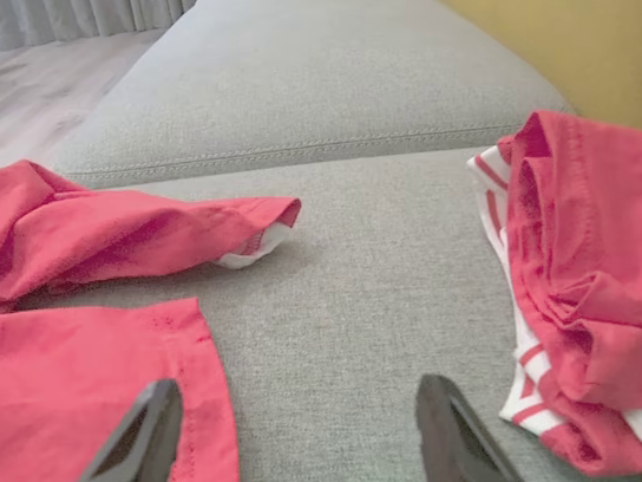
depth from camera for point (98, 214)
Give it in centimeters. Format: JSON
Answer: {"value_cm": 25.3}
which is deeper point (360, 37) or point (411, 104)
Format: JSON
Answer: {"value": "point (360, 37)"}
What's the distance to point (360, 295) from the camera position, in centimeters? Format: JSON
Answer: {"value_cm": 24.9}
